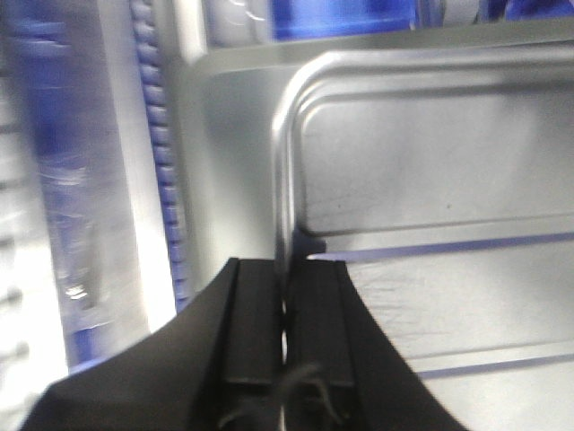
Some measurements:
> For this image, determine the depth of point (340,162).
approx. 13.9 centimeters
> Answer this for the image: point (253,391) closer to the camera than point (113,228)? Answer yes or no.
yes
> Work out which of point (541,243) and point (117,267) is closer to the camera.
point (541,243)
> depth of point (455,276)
approx. 16.3 centimeters
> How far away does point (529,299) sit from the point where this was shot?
approx. 16.8 centimeters
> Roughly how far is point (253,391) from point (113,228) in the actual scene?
approx. 20.4 centimeters
